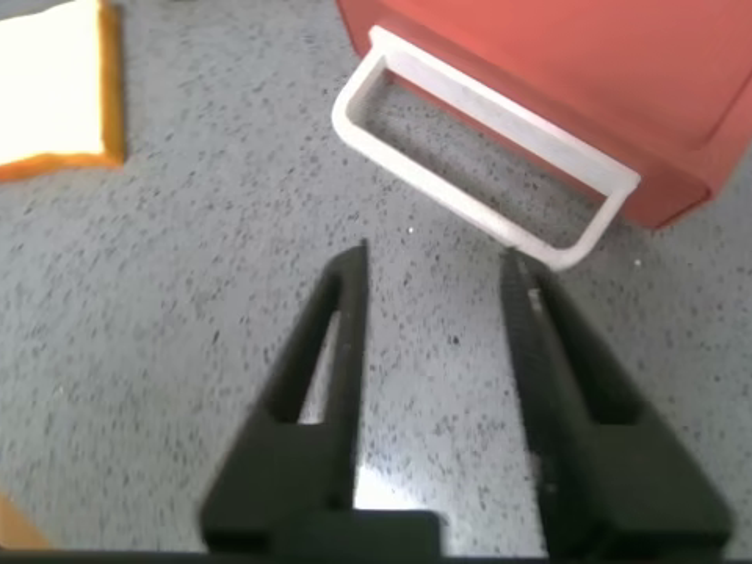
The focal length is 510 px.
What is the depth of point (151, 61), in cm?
33.3
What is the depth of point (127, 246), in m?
0.318
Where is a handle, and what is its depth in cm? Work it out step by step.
Location: (464, 93)
Edge pixels: (348, 80), (605, 228)
Size in the image = √((605 - 348)² + (228 - 80)²) = 297 px
Real size ≈ 14.8 cm
Depth = focal length × real size / size in the image = 510 × 14.8 / 297 = 25.4 cm
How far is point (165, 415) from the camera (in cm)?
30.0
